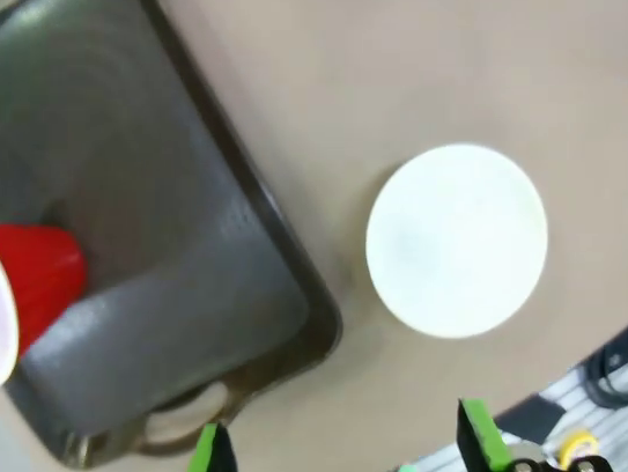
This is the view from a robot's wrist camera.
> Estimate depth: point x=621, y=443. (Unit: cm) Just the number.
46.3
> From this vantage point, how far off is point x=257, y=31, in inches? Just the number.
10.2
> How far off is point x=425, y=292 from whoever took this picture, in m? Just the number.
0.236
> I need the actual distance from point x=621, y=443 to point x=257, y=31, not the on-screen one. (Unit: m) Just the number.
0.713
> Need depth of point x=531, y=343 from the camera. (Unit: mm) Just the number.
289
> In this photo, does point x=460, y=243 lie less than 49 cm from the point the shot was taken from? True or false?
True
